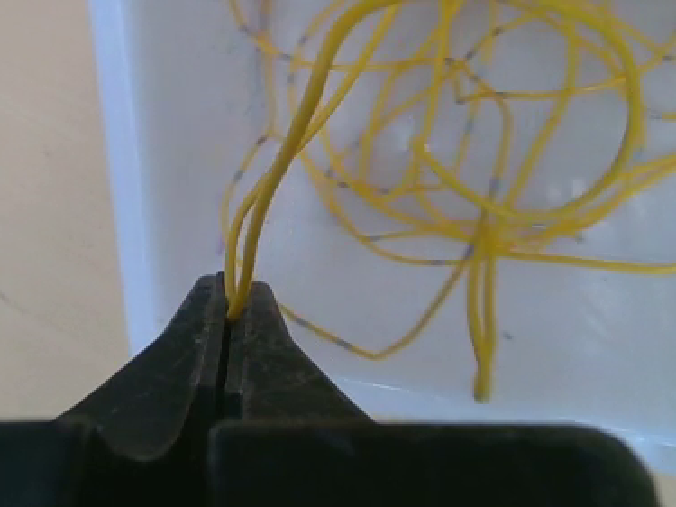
(1) What's the spatial distance between the point at [566, 150] and the point at [278, 345] in mm?
Solution: 128 millimeters
(2) Depth estimate for the point at [566, 150], please. (Unit: mm)
Solution: 200 millimeters
(3) Along the viewing direction, how far away is the point at [278, 345] in mm?
Solution: 102 millimeters
